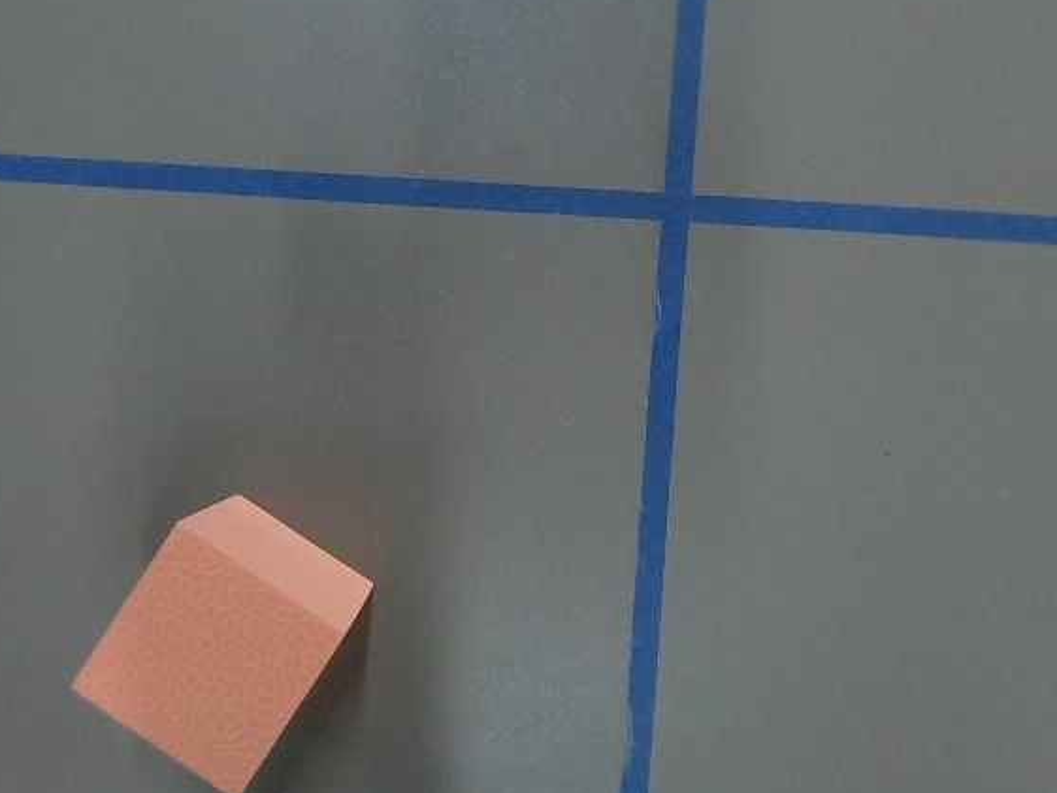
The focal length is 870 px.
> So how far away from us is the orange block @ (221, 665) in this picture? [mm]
251
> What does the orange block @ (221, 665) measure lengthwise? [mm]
84
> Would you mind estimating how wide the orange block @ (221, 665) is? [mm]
59
